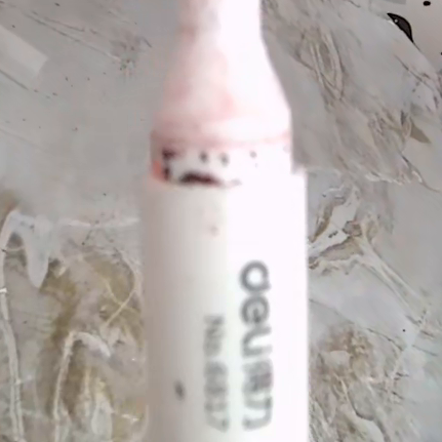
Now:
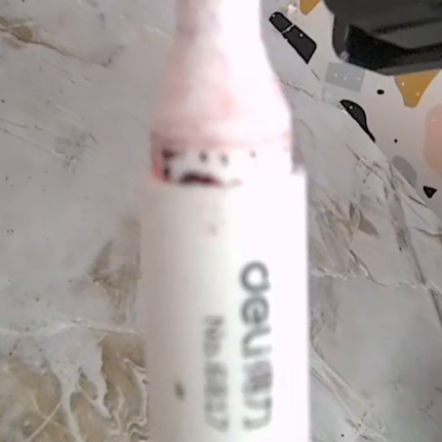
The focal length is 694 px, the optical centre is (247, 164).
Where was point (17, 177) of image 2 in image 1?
[78, 78]
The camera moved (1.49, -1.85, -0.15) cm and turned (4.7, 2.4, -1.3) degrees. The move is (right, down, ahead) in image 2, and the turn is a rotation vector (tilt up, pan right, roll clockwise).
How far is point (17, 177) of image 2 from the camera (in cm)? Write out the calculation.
Same point in image 1: (78, 78)
Lens distortion: small, but non-square pixels can throw off triangulation
Estimated depth ≈ 32.3 cm
